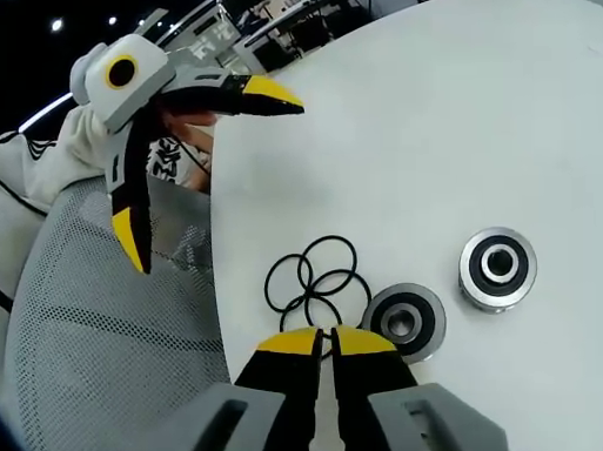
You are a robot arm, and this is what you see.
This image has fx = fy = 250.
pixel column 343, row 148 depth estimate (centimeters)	21.7
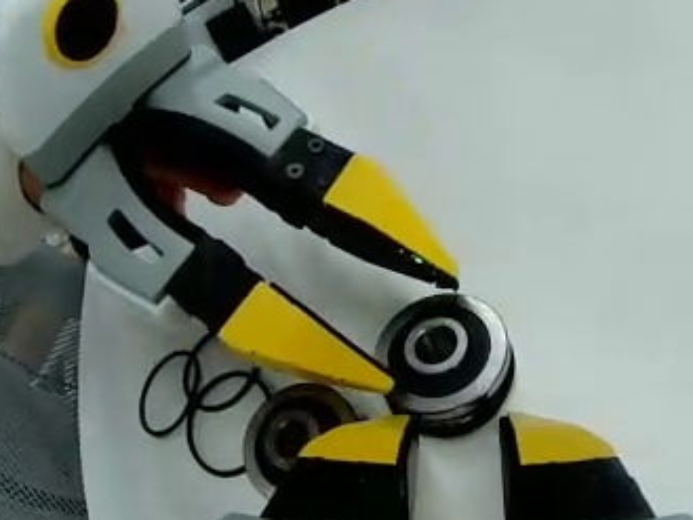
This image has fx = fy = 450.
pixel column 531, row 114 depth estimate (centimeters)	21.3
